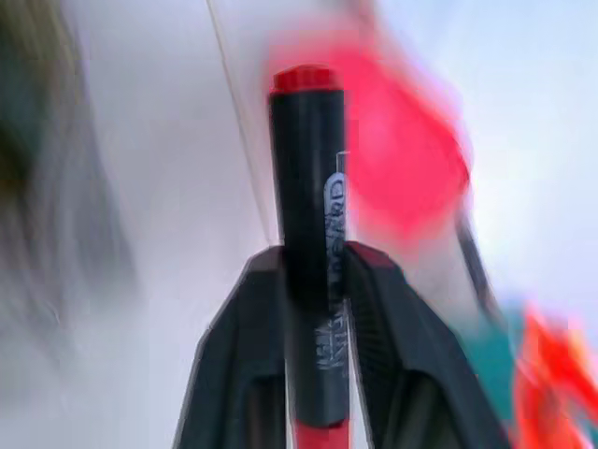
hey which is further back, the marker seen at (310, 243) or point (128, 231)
point (128, 231)
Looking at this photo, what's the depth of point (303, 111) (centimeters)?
8.4
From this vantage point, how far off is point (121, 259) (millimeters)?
247
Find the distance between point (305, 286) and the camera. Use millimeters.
95
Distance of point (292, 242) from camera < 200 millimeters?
Yes.
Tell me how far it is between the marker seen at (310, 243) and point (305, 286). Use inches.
0.5
